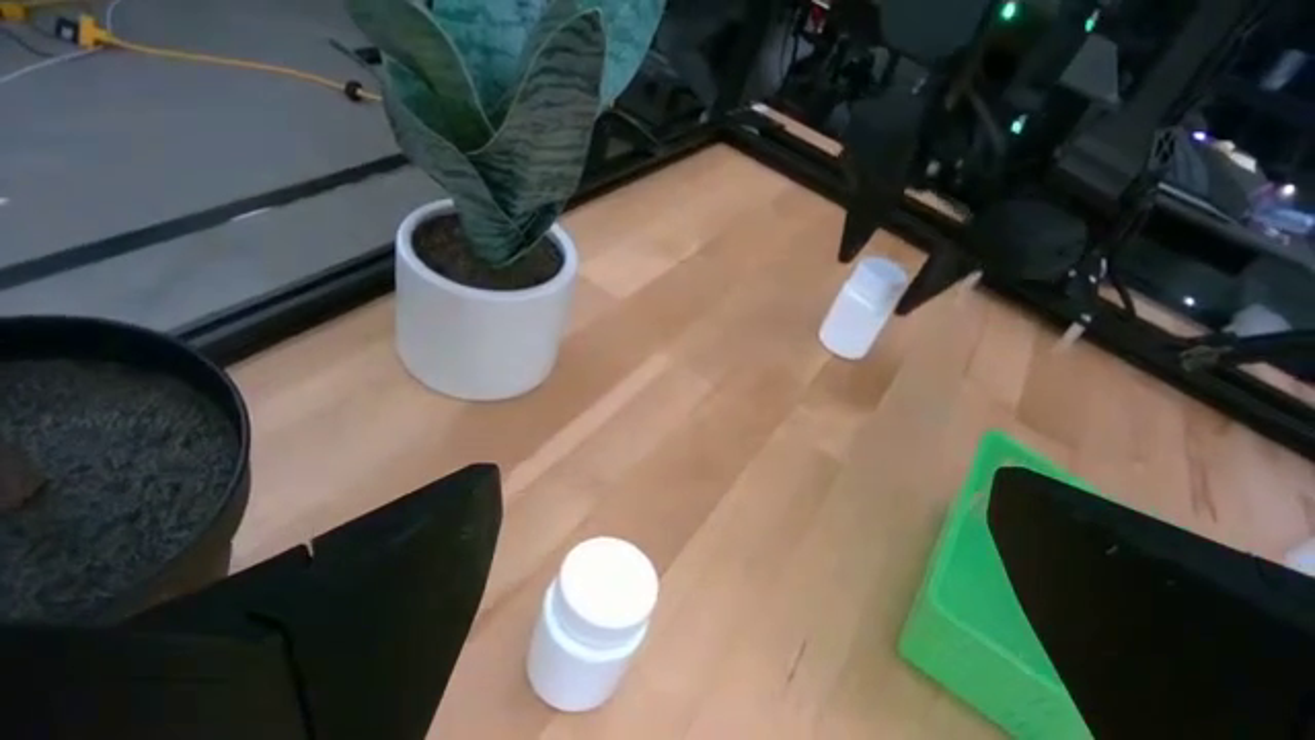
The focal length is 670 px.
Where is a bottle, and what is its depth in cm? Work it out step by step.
Location: (859, 311)
Edge pixels: (834, 354), (889, 262)
Size in pixels = √((889 - 834)² + (354 - 262)²) = 107 px
Physical size ≈ 7.8 cm
Depth = focal length × physical size / size in pixels = 670 × 7.8 / 107 = 48.8 cm
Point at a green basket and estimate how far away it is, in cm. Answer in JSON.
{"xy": [970, 644], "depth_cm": 30.3}
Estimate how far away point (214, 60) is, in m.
2.44
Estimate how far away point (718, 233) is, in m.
0.60
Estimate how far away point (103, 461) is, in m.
0.20
